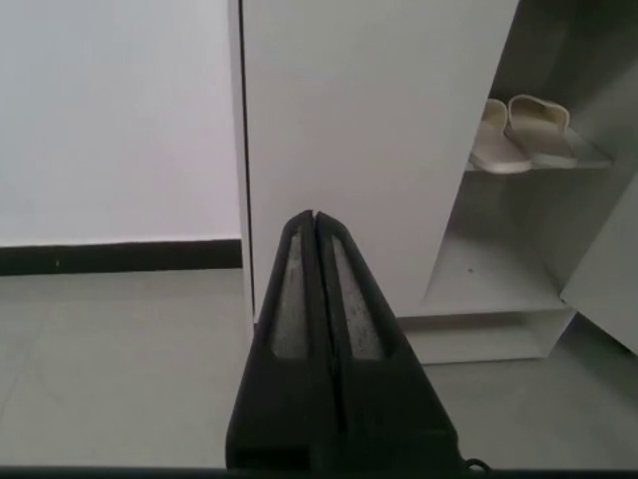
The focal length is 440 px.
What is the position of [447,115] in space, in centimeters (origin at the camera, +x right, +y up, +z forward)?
(13.4, 13.1, 47.6)

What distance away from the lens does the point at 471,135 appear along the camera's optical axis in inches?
19.61

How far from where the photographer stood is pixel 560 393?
79.3 centimetres

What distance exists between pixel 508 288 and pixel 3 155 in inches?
34.99

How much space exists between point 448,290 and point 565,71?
39.3 centimetres

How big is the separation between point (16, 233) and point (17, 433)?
380 mm

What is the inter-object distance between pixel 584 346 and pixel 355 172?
0.658 meters

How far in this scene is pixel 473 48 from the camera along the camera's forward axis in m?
0.435

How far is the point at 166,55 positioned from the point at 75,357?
542 millimetres

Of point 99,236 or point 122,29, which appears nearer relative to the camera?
point 122,29

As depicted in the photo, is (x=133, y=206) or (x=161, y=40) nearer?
(x=161, y=40)

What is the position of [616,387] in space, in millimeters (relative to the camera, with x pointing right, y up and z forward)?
(520, -261, 813)

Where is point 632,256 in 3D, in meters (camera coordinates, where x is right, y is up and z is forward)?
(0.416, -0.023, 0.621)

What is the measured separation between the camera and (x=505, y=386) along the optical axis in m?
0.790

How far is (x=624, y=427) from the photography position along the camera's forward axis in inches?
29.81

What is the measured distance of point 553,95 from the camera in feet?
2.500

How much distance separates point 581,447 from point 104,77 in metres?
0.953

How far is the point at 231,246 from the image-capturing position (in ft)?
2.932

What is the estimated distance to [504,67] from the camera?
756 mm

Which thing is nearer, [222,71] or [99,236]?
[222,71]

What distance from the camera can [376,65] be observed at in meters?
0.426
